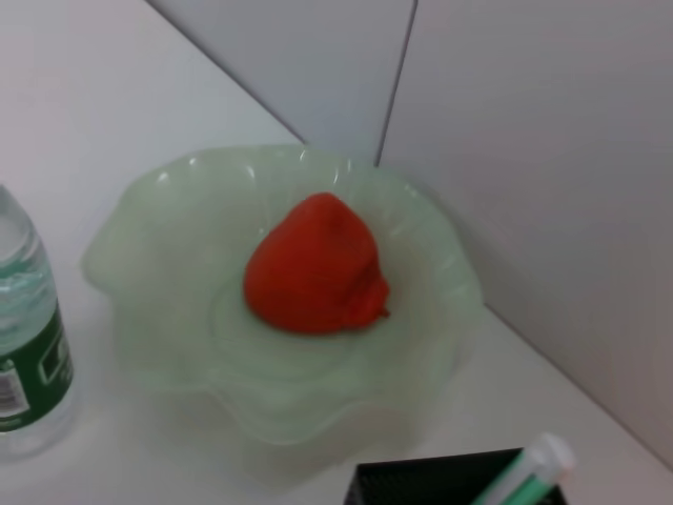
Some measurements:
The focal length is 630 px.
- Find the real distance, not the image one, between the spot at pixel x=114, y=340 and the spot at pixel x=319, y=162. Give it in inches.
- Roughly 7.0 in.
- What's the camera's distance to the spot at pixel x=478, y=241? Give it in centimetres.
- Roughly 41.3 cm.
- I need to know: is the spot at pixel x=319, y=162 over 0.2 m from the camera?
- Yep.
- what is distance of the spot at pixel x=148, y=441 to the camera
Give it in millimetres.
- Roughly 325 mm.
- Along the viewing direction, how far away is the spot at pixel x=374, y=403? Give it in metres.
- Roughly 0.358 m.
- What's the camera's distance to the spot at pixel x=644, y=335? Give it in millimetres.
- Roughly 338 mm.
